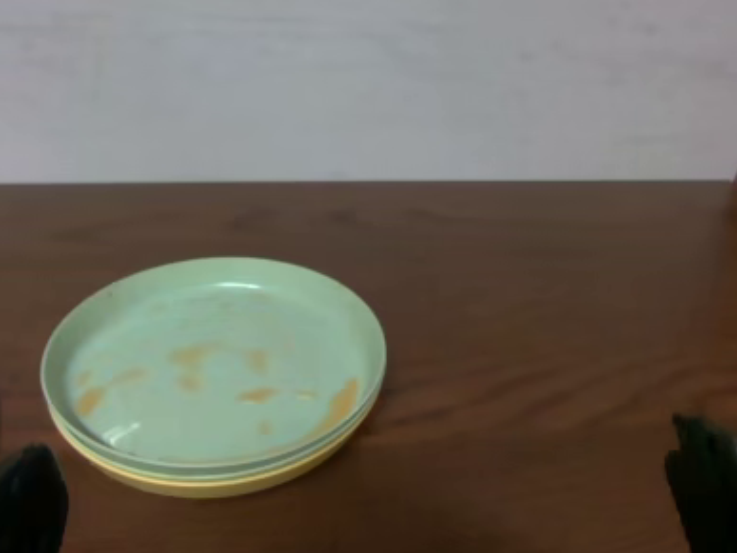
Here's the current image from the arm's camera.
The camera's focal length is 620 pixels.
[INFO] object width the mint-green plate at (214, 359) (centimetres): 17.8
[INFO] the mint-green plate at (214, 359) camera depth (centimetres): 35.7
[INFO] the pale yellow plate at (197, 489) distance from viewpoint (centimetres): 27.9
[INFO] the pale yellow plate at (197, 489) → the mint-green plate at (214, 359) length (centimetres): 9.1
